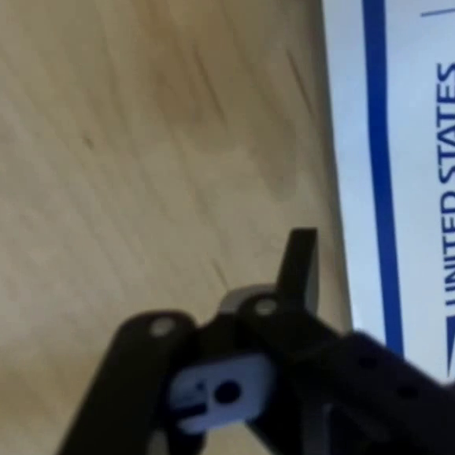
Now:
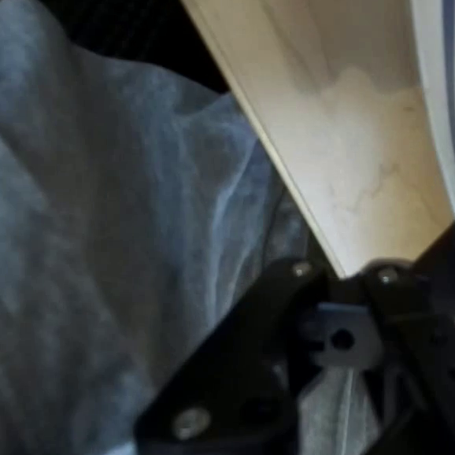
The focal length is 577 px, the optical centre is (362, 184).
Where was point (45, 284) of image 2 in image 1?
out of view
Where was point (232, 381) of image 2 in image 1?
on the gripper
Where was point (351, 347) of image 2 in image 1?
on the gripper
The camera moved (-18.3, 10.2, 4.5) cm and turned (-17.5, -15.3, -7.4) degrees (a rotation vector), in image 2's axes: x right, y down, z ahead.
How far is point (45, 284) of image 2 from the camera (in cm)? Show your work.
Same point in image 1: out of view, so can't triangulate
Depth by eye ≈ 10.0 cm
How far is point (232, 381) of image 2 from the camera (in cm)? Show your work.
Same point in image 1: it moves with the camera, so can't triangulate
Depth by eye ≈ 9.2 cm
